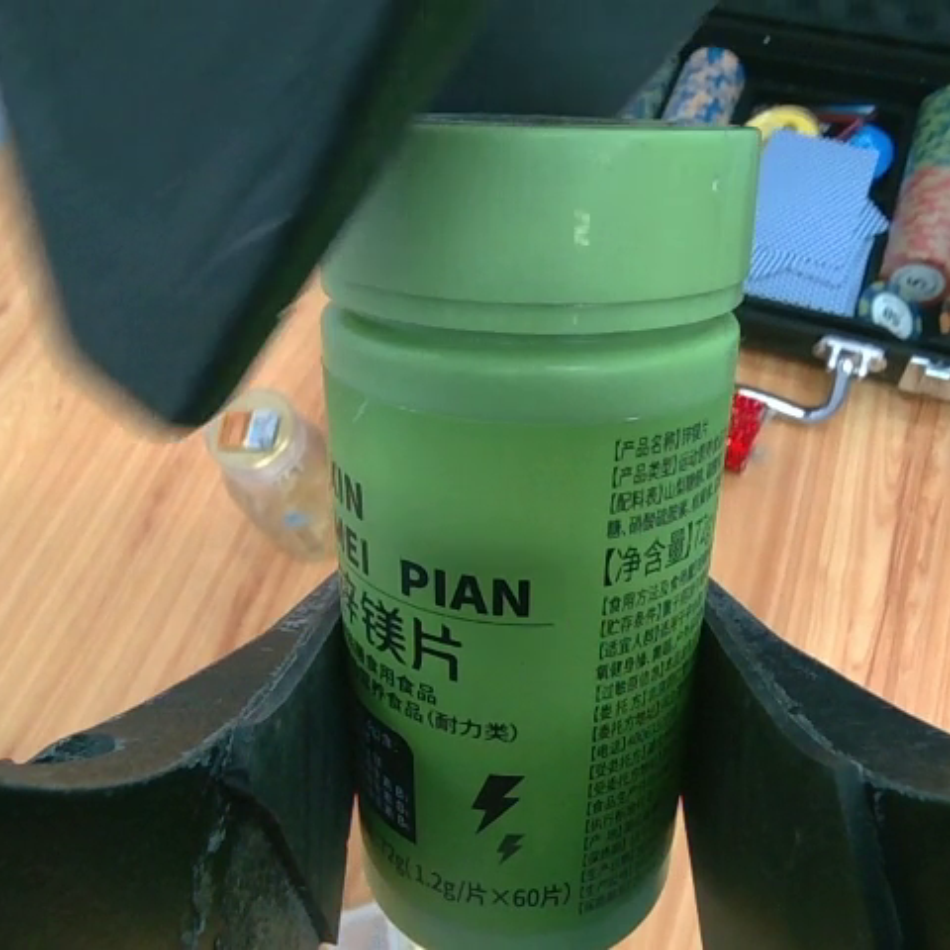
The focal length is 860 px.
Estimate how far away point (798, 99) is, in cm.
53.0
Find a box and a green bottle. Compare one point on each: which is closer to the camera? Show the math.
Box: at (830, 50), depth ≈ 52.4 cm
Green bottle: at (539, 262), depth ≈ 7.6 cm
Comparison: 7.6 < 52.4
Closer to the camera: green bottle
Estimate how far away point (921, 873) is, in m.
0.056
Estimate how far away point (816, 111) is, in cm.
52.1
